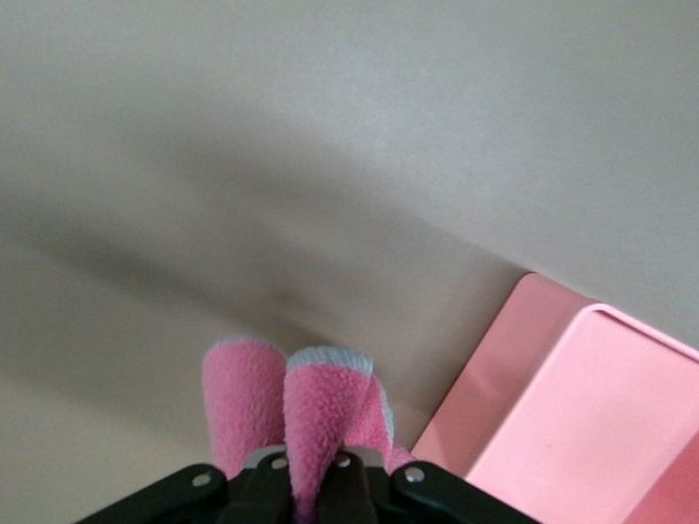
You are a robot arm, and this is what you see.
### Can you tell me which is farther away, the spot at pixel (303, 334) or the spot at pixel (228, 4)?
a. the spot at pixel (303, 334) b. the spot at pixel (228, 4)
a

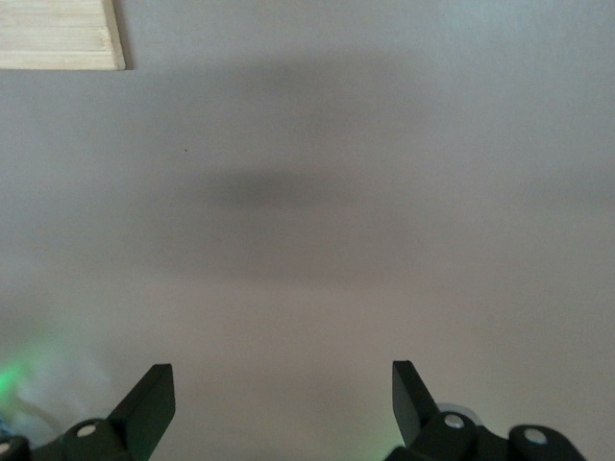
### Can you tell me which is farther away, the spot at pixel (28, 342) or the spot at pixel (368, 406)?
a. the spot at pixel (368, 406) b. the spot at pixel (28, 342)
b

